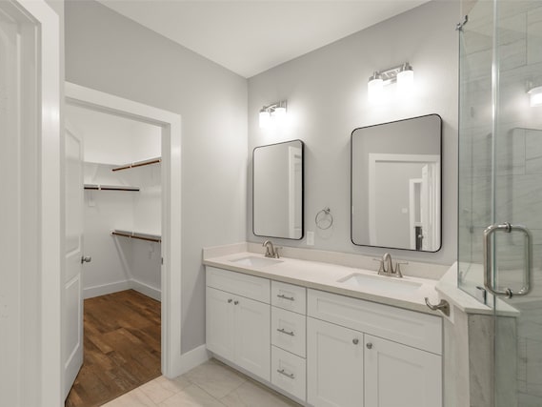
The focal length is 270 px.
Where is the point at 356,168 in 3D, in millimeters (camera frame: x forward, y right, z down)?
(2133, 670, -277)

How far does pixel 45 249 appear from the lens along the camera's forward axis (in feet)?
3.18

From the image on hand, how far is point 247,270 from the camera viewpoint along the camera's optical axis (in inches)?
81.8

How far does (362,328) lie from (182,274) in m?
1.47

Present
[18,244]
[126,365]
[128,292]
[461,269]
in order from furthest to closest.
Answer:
[128,292], [126,365], [461,269], [18,244]

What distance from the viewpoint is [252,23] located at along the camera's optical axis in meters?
2.04

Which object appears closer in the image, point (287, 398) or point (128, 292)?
point (287, 398)

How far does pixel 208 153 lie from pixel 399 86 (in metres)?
1.64

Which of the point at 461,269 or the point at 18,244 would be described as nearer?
the point at 18,244

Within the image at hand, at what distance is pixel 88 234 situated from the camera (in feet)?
12.6

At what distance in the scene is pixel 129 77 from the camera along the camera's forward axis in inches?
76.8

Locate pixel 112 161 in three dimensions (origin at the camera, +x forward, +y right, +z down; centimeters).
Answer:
(413, -242, -64)

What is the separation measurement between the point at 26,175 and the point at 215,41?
1.85 m

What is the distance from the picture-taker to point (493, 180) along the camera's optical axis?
3.59 feet

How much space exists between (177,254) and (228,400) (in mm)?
1123

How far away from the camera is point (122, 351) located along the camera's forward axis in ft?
8.26

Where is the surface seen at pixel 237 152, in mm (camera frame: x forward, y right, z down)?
(2800, -346, -522)

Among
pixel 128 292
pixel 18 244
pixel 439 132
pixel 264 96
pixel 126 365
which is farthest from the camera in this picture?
pixel 128 292

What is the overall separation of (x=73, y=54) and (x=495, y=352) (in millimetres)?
2602

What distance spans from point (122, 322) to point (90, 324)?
0.33 metres

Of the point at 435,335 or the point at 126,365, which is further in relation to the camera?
the point at 126,365

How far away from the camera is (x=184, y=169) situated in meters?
2.30

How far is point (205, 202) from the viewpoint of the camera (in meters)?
2.48
